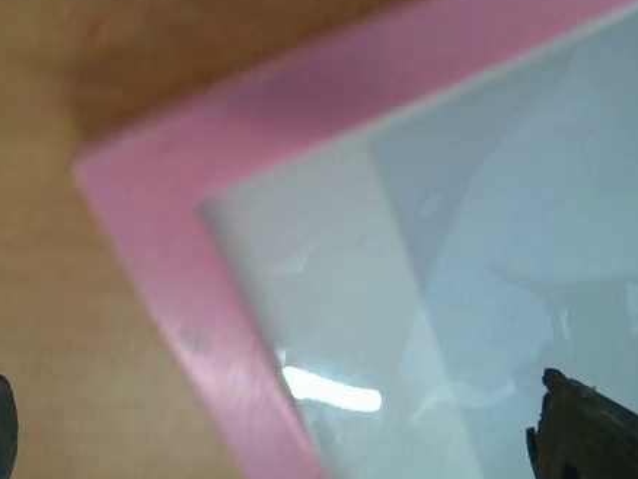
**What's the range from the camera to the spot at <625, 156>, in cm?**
Approx. 18.5 cm

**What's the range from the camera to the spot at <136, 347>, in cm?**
Approx. 15.8 cm

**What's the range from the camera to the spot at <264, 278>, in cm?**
Approx. 16.3 cm

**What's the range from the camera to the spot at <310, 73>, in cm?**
Approx. 13.3 cm

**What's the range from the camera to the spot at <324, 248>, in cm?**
Approx. 16.5 cm

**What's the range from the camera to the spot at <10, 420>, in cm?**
Approx. 9.3 cm

